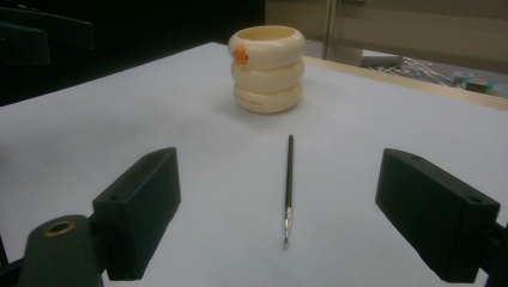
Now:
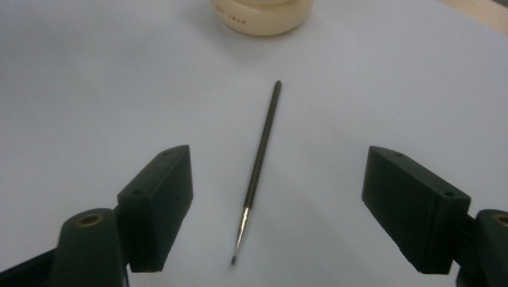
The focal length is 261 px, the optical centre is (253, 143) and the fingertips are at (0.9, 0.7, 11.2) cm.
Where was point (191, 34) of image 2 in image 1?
[221, 117]
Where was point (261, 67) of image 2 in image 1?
[275, 130]
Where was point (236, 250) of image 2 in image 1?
[286, 234]
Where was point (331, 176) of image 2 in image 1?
[347, 187]
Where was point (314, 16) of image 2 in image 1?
[305, 99]
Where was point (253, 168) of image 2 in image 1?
[286, 185]
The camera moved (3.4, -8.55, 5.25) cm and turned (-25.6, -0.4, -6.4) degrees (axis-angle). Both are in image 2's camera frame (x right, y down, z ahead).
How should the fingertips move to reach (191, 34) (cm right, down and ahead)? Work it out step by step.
Match in image 1: (221, 117)
Lens distortion: small
With the camera's turn undone = (221, 117) rotated by (25.6, 0.4, 6.4) degrees = (229, -20)
Shift in y = -20 − 34 = -54 px
Pixels from centre = -20 − 143 = -163 px
Depth = (focal length × move down − pixels from centre × move ahead) / shift = (261 × (-8.55) − (-163) × 5.25) / (-54) = (-2231.55 − (-855.75)) / (-54) = -1375.8 / (-54) = 25.5 cm
Right of the camera = (x − centre x) × depth / focal length = (191 − 253) × 25.5 / 261 = -6.1 cm
Down from the camera = (y − centre y) × depth / focal length = (34 − 143) × 25.5 / 261 = -10.6 cm
Offset = (right, down, depth) − fingertips = (-6.1, -10.6, 25.5) − (0.9, 0.7, 11.2) = (-7.0, -11.3, 14.3) cm
Between the fingers? no
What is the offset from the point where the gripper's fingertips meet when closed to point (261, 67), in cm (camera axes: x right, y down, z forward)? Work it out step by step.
Match in image 1: (275, 130)
Lens distortion: small
With the camera's turn undone = (275, 130) rotated by (25.6, 0.4, 6.4) degrees = (289, 5)
Shift in y = 5 − 67 = -62 px
Pixels from centre = 5 − 143 = -138 px
Depth = (focal length × move down − pixels from centre × move ahead) / shift = (261 × (-8.55) − (-138) × 5.25) / (-62) = (-2231.55 − (-724.5)) / (-62) = -1507.05 / (-62) = 24.3 cm
Right of the camera = (x − centre x) × depth / focal length = (261 − 253) × 24.3 / 261 = 0.7 cm
Down from the camera = (y − centre y) × depth / focal length = (67 − 143) × 24.3 / 261 = -7.1 cm
Offset = (right, down, depth) − fingertips = (0.7, -7.1, 24.3) − (0.9, 0.7, 11.2) = (-0.2, -7.8, 13.1) cm
Between the fingers? no
